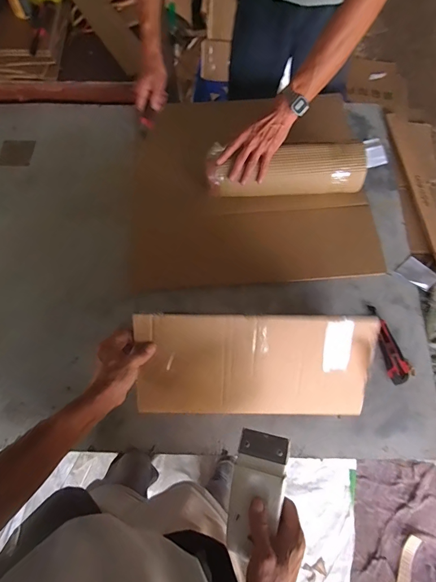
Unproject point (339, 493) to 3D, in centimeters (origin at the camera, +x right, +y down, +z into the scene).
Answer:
(44.6, 74.2, 124.1)

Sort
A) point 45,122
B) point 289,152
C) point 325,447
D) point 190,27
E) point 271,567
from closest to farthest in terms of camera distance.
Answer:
point 271,567 < point 325,447 < point 289,152 < point 45,122 < point 190,27

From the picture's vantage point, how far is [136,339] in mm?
564

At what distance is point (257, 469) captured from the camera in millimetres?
441

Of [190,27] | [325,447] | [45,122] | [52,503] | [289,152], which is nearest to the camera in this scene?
[52,503]

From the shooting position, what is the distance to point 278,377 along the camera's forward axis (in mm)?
593

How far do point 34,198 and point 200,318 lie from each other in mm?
608

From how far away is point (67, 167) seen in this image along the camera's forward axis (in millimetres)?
899

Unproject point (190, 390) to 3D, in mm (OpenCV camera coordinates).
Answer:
(-49, 173, 593)

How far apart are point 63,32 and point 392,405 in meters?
1.262

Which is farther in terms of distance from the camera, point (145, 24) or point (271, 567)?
point (145, 24)

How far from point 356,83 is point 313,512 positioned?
2.126 m

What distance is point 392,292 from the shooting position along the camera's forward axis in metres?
0.777

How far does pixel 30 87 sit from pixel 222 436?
1028 millimetres

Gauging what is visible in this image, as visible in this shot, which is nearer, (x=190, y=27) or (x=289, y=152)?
(x=289, y=152)

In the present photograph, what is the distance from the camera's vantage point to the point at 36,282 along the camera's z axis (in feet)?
2.646

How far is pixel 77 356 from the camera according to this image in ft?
2.437

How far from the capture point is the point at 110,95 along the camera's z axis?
0.927 meters

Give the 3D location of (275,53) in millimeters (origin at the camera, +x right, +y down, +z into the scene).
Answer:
(162, -663, 946)

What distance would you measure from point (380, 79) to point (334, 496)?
2165mm

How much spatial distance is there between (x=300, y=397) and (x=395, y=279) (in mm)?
379

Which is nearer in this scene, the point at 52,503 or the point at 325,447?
the point at 52,503

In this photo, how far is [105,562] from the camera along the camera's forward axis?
32.0 centimetres
